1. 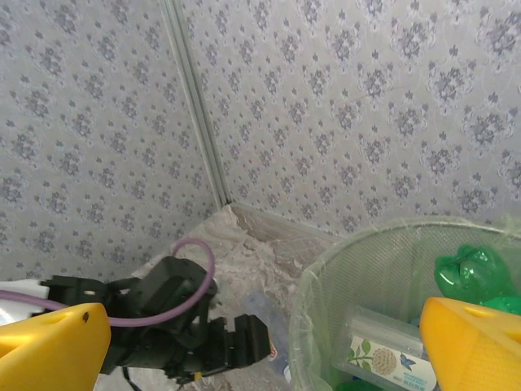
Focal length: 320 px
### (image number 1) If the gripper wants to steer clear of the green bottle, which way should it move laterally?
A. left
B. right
A. left

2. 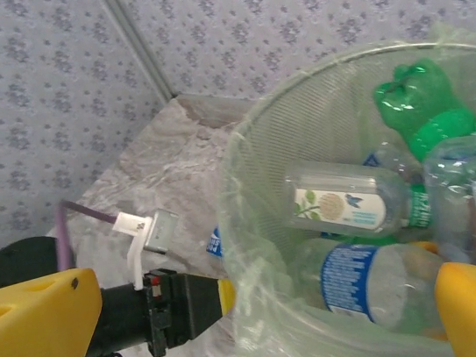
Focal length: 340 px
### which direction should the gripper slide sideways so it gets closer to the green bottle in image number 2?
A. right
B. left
A. right

